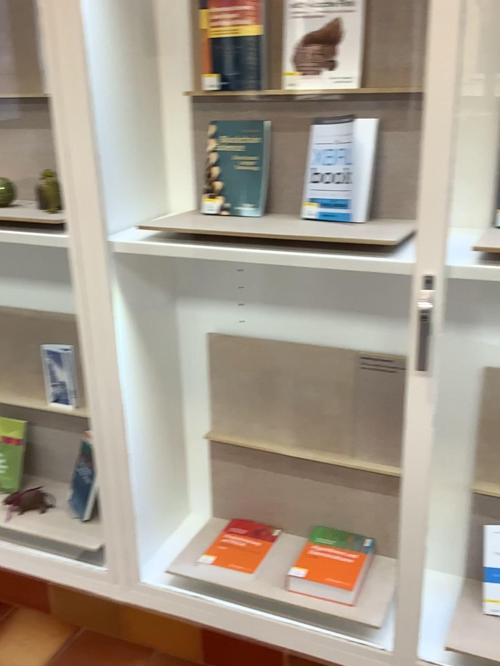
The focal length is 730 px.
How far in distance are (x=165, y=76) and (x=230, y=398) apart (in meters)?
0.89

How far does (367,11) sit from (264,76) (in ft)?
0.89

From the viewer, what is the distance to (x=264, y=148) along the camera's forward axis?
1.79 metres

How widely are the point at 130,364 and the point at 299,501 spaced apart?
25.3 inches

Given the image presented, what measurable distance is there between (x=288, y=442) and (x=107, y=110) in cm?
100

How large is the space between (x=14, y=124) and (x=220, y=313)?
0.78m

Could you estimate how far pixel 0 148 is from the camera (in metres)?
2.07

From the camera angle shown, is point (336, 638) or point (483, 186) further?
point (336, 638)

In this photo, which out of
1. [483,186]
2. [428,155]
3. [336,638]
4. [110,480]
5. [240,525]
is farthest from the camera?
[240,525]

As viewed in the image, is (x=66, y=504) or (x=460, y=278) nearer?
(x=460, y=278)

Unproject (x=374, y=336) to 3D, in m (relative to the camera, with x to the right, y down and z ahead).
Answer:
(0.32, 0.01, 1.88)

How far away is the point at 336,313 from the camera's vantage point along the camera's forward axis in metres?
1.91

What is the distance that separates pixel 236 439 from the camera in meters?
2.11

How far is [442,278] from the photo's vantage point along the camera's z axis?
167cm

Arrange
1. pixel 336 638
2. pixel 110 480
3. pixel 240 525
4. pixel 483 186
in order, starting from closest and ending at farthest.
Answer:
pixel 483 186
pixel 336 638
pixel 110 480
pixel 240 525

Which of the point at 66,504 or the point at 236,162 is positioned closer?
the point at 236,162

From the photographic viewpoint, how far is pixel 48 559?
2141 mm

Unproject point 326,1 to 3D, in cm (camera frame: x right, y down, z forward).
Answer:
(17, -74, 165)

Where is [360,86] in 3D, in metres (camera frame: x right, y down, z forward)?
(0.25, -0.55, 1.66)

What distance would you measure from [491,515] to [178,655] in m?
0.93

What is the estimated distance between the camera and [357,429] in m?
1.95

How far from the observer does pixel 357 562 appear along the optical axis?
1.86 meters

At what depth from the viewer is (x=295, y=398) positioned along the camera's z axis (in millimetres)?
2016
